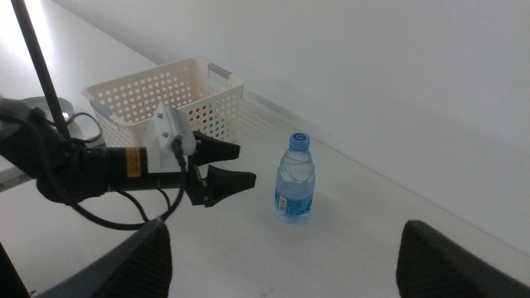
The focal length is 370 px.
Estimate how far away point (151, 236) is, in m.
0.10
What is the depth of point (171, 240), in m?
0.60
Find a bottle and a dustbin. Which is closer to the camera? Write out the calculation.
Bottle: pixel (296, 179), depth ≈ 58.1 cm
Dustbin: pixel (179, 91), depth ≈ 86.7 cm
Compare the depths: 58.1 < 86.7
Closer: bottle
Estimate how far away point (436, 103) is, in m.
0.62
